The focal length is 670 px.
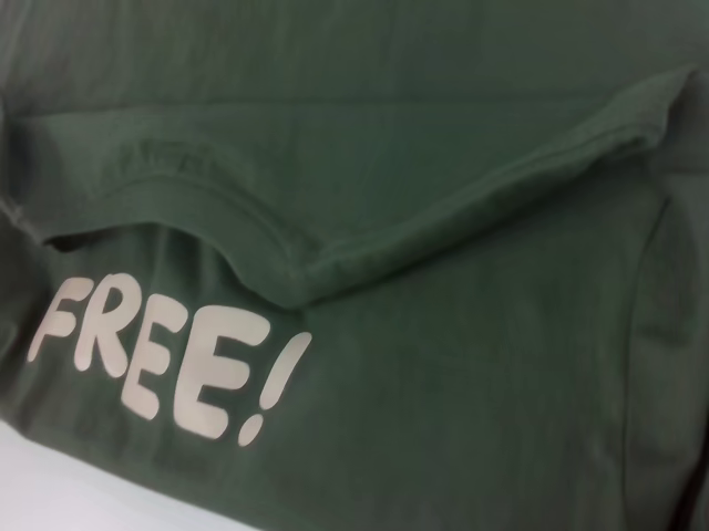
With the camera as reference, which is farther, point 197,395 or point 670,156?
point 197,395

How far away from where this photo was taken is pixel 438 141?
10.89 inches

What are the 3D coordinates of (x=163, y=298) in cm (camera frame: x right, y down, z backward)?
(-9.5, 1.5, -32.4)

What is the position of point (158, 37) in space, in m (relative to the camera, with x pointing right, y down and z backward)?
(-0.121, -0.138, -0.404)

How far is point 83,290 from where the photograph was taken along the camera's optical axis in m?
0.36

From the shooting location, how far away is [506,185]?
24.7cm

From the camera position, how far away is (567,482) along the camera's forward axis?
0.696 feet

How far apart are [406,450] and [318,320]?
0.220ft

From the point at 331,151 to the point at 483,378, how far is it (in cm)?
12.8

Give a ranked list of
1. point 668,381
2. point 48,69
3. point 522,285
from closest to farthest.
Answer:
point 668,381, point 522,285, point 48,69

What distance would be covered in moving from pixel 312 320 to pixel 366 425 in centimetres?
5.2

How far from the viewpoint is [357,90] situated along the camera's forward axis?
1.011 feet

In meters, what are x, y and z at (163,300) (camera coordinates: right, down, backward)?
(-0.095, 0.016, -0.323)

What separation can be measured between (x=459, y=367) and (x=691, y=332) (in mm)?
76

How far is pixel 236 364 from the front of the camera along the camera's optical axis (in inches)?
11.42

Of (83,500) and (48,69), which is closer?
(83,500)

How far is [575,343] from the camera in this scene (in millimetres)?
224

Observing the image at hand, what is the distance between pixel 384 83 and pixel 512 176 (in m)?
0.09

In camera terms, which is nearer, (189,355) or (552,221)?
(552,221)

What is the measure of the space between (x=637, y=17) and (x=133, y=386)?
26.6 centimetres

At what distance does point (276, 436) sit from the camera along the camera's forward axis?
10.68 inches

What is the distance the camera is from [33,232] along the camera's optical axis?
0.37 meters

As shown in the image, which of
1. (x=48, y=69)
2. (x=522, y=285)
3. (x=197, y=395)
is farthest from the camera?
(x=48, y=69)
